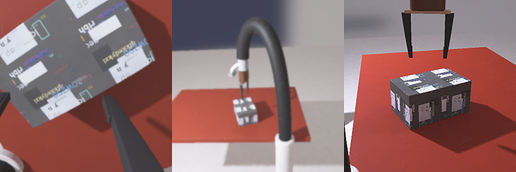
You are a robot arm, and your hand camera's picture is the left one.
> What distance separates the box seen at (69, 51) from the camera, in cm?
The z-distance from the camera to the box seen at (69, 51) is 17.6 cm.
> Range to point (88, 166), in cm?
Point (88, 166) sits 36.3 cm from the camera.
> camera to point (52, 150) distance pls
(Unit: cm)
Point (52, 150) sits 33.9 cm from the camera.
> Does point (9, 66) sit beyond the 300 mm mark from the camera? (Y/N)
N
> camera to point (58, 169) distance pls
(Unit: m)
From the lens, point (58, 169) is about 0.364 m away.
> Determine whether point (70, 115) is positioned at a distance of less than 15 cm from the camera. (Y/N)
N
